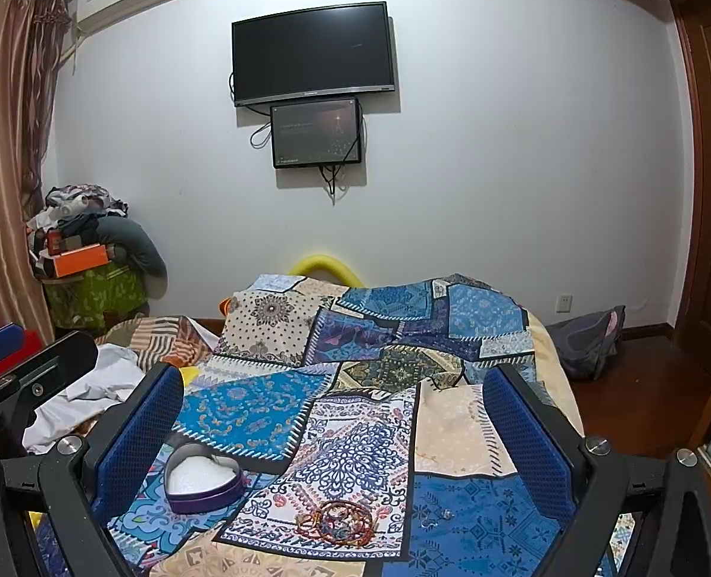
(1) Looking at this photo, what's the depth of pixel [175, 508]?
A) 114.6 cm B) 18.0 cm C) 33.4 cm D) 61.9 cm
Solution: C
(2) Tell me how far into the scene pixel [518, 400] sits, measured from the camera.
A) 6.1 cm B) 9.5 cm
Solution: B
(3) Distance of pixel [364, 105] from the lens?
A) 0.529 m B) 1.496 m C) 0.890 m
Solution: B
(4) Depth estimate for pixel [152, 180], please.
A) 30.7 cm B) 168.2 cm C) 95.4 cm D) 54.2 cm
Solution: B
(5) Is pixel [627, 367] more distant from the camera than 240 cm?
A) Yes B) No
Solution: B
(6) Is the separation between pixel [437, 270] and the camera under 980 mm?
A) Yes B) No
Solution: B
